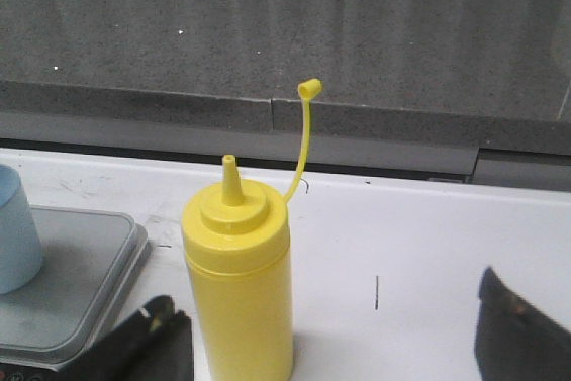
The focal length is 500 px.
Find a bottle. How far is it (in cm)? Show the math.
Location: (234, 220)
Opposite edges: (183, 231), (289, 242)
Apparent size = sqrt((289 - 183)**2 + (242 - 231)**2) = 107 px
True size ~ 6.0 cm
Distance from the camera = focal length * true size / apparent size = 500 * 6.0 / 107 = 28.0 cm
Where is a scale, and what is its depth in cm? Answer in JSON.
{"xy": [53, 318], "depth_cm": 36.9}
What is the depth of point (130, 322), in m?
0.097
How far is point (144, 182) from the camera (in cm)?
55.0
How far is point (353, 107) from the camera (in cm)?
50.6
